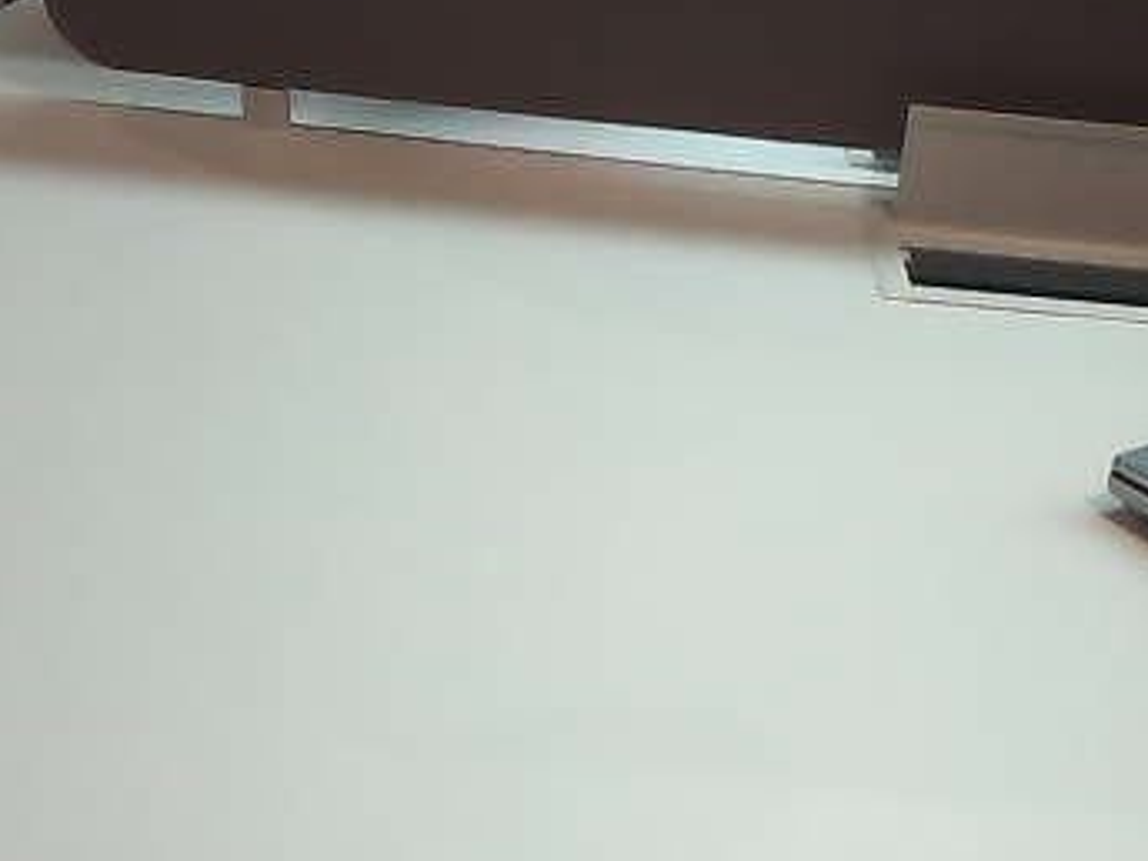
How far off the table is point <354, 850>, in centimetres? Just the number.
0.0
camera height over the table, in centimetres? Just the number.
23.1
